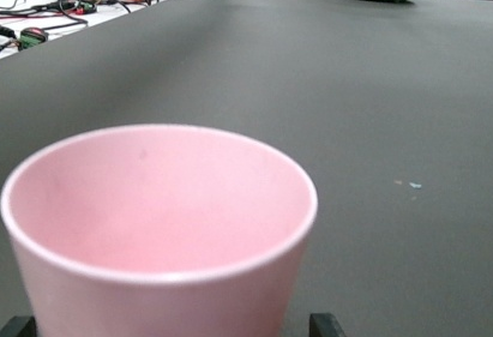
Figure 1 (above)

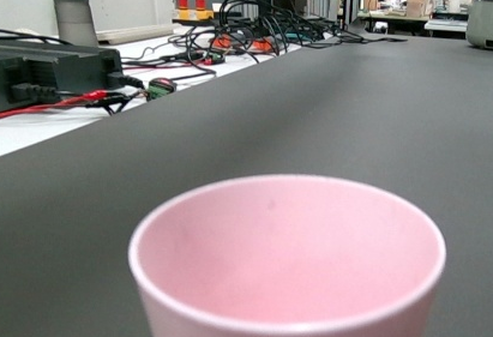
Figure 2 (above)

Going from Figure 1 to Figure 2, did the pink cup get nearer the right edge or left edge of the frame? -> Right edge.
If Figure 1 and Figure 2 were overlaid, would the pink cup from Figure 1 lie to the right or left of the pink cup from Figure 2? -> Left.
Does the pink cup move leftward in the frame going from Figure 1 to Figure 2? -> No.
